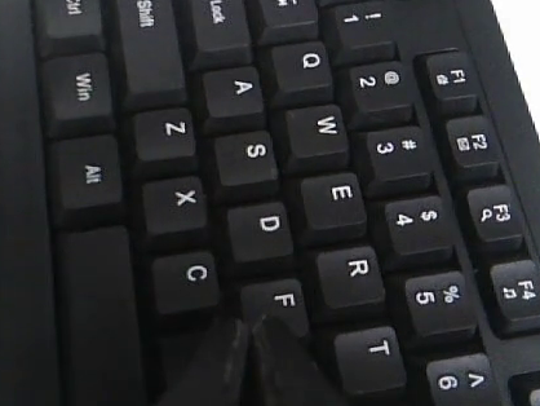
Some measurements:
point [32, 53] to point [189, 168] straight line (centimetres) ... 5.4
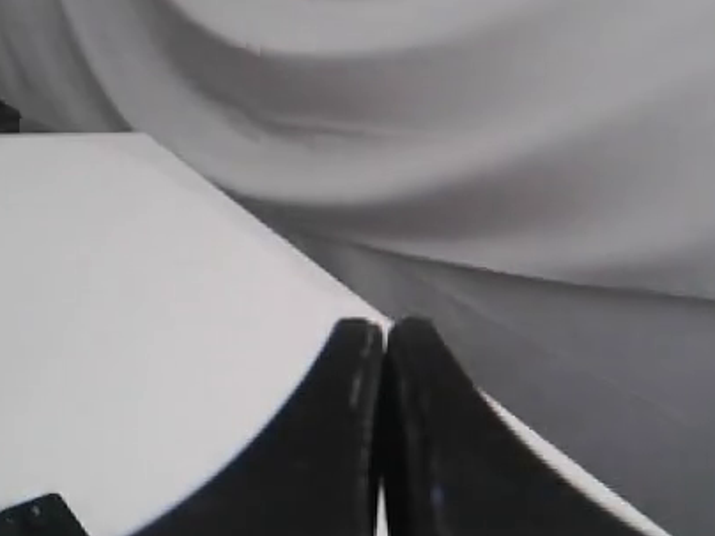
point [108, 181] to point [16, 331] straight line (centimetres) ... 35.6
